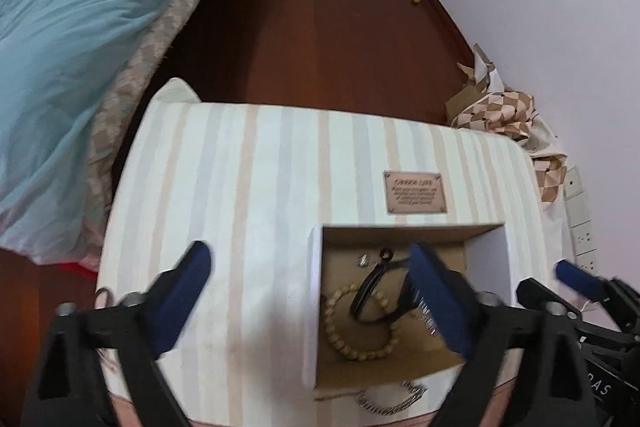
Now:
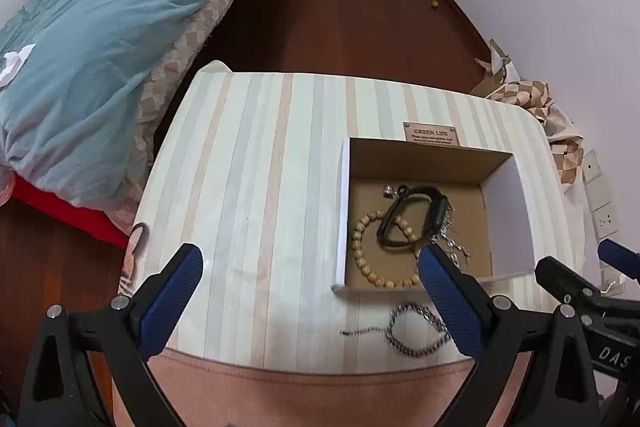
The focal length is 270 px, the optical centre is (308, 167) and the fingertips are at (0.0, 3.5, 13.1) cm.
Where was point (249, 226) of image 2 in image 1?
[215, 296]
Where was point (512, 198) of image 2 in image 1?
[496, 267]
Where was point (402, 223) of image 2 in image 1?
[377, 296]
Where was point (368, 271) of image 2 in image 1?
[341, 345]
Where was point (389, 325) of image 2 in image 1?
[361, 390]
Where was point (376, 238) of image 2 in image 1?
[350, 313]
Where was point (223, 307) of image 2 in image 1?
[197, 377]
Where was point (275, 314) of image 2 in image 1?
[249, 383]
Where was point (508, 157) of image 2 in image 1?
[498, 227]
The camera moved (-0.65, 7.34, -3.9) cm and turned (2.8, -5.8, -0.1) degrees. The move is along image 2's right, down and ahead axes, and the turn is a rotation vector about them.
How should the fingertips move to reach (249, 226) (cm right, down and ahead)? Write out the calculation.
In image 1: (215, 296)
Lens distortion: too large to triangulate
Depth ≈ 25.8 cm
Right of the camera ≈ -5.9 cm
Down from the camera ≈ 5.8 cm
Offset = (right, down, depth) − fingertips = (-5.9, 5.8, 25.8) − (0.0, 3.5, 13.1) = (-5.9, 2.3, 12.7) cm
Would closing now pinch that exact spot? no
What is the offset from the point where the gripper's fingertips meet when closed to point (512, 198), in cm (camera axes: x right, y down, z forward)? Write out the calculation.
In image 1: (496, 267)
Lens distortion: too large to triangulate
Depth ≈ 21.0 cm
Right of the camera ≈ 20.1 cm
Down from the camera ≈ 3.1 cm
Offset = (right, down, depth) − fingertips = (20.1, 3.1, 21.0) − (0.0, 3.5, 13.1) = (20.1, -0.4, 7.9) cm
Would closing now pinch that exact spot? no
